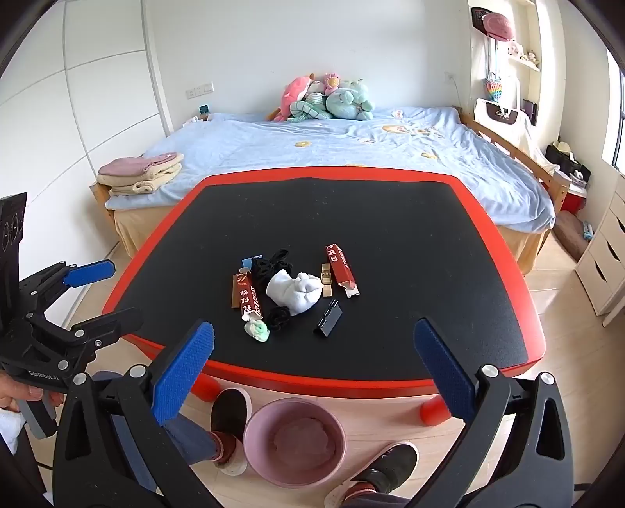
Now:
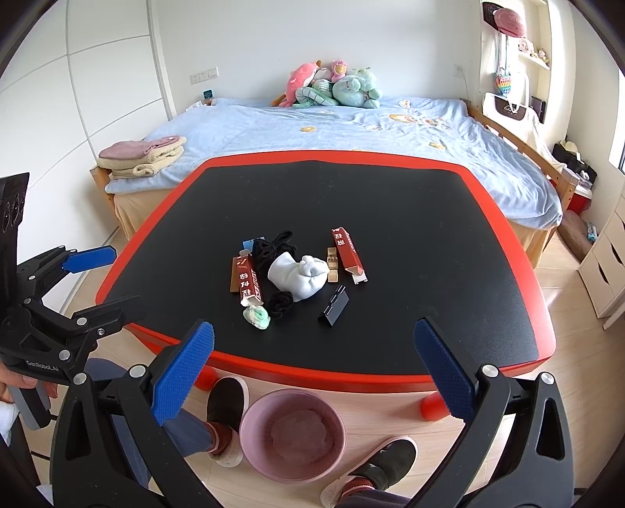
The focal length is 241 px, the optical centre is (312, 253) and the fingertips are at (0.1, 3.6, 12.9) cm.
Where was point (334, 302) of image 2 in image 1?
[328, 316]
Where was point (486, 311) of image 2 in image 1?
[475, 316]
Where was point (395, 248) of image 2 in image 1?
[386, 261]
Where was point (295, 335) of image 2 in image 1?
[293, 346]
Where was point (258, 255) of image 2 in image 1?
[257, 273]
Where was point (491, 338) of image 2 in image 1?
[479, 343]
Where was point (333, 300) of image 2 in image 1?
[327, 314]
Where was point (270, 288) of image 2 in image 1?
[269, 304]
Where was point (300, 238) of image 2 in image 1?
[296, 255]
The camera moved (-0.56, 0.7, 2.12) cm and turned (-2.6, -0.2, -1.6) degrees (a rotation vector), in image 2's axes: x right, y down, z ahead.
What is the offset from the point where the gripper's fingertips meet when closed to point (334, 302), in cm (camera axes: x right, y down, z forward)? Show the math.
Match in image 1: (328, 316)
Lens distortion: small
Without the rotation = (328, 316) rotated by (2.6, 0.2, 1.6) degrees = (327, 305)
Shift in x = 327 - 334 = -7 px, too small to triangulate
Estimated depth ≈ 24.5 cm
Right of the camera ≈ 2.4 cm
Down from the camera ≈ 5.1 cm
From the fingertips = (right, down, depth) - fingertips = (2.4, 5.1, 24.5) - (0.1, 3.6, 12.9) = (2.3, 1.5, 11.6) cm
Between the fingers? no
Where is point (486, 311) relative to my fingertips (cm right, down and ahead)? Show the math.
Match in image 1: (475, 316)
Lens distortion: too large to triangulate
Estimated depth ≈ 23.1 cm
Right of the camera ≈ 21.4 cm
Down from the camera ≈ 7.1 cm
From the fingertips = (right, down, depth) - fingertips = (21.4, 7.1, 23.1) - (0.1, 3.6, 12.9) = (21.3, 3.5, 10.2) cm
Between the fingers? no
